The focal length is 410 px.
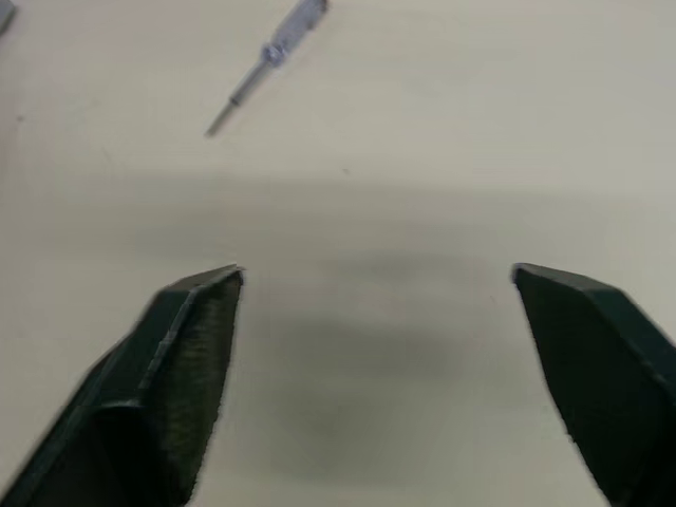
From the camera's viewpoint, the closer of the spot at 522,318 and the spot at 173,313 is the spot at 173,313.
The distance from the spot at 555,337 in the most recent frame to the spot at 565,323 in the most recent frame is 0.005 meters.
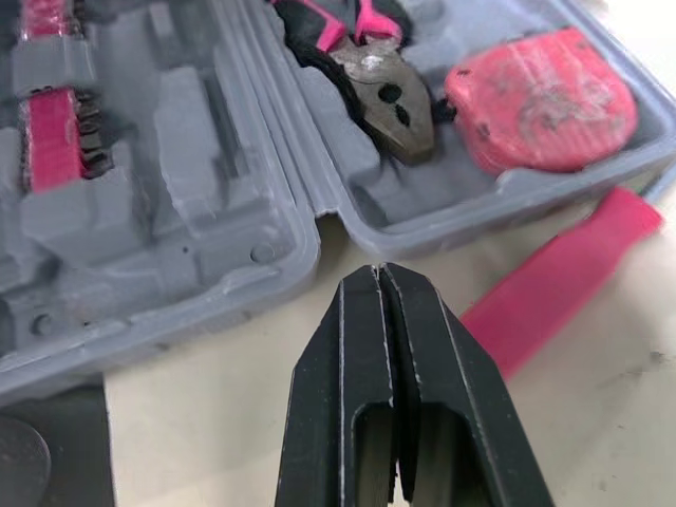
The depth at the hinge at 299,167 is 0.141 meters.
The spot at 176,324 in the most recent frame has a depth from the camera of 0.114 meters.
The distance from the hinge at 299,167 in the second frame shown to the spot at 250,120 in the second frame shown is 0.026 meters.
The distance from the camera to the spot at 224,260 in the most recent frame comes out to 0.131 meters.
